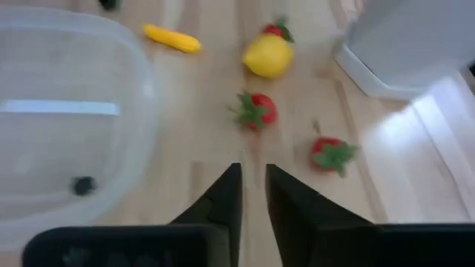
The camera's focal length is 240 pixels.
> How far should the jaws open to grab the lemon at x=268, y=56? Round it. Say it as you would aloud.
two inches
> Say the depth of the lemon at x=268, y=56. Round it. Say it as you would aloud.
ten inches
